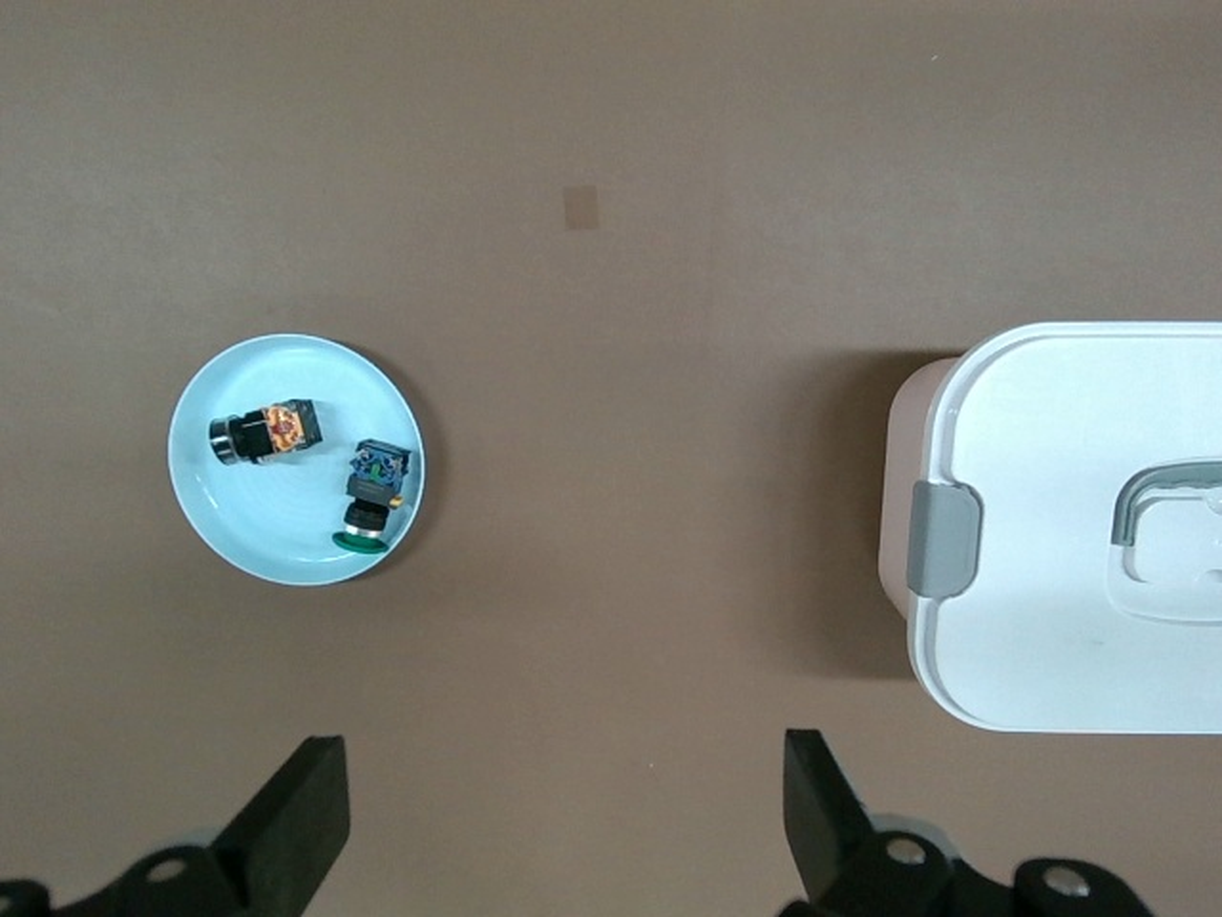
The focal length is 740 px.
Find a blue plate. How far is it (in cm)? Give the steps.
Position in the image: (270, 516)
Edges: (296, 335), (296, 583)
Size in the image = 583 - 335 = 248 px
Real size ≈ 18.3 cm
Distance from the camera = focal length · real size / size in the image = 740 · 18.3 / 248 = 54.6 cm
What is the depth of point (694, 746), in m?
0.594
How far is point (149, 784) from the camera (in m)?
0.596
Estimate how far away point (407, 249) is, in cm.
52.8
